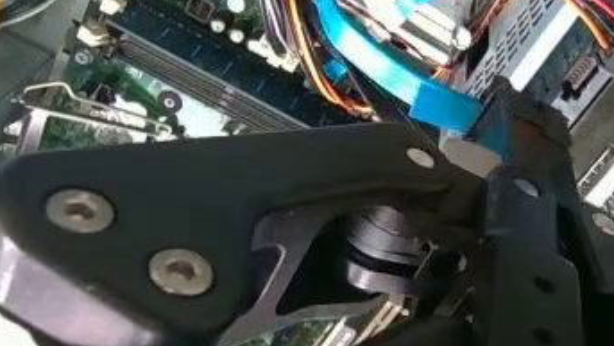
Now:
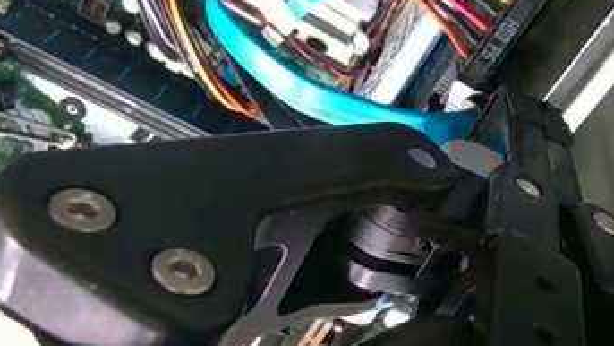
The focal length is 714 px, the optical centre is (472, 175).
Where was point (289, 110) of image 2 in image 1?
[392, 99]
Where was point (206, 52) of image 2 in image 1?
[315, 45]
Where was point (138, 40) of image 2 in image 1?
[240, 37]
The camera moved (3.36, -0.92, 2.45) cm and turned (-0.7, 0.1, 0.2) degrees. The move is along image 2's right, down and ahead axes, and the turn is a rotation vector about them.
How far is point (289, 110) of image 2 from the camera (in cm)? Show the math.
In image 1: (392, 99)
Lens distortion: small
Without the rotation = (392, 99) rotated by (0.7, -0.1, -0.2) degrees = (390, 90)
Shift in x = 390 - 289 = 101 px
Pixels from centre = 390 - 472 = -82 px
Depth = (focal length * move right - pixels from centre * move ahead) / shift = (714 * 3.36 - (-82) * 2.45) / 101 = (2399.04 - (-200.9)) / 101 = 2599.94 / 101 = 25.7 cm
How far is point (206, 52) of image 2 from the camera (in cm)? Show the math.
In image 1: (315, 45)
Lens distortion: small
Without the rotation = (315, 45) rotated by (0.7, -0.1, -0.2) degrees = (313, 36)
Shift in x = 313 - 206 = 107 px
Pixels from centre = 313 - 472 = -159 px
Depth = (focal length * move right - pixels from centre * move ahead) / shift = (714 * 3.36 - (-159) * 2.45) / 107 = (2399.04 - (-389.55)) / 107 = 2788.59 / 107 = 26.1 cm
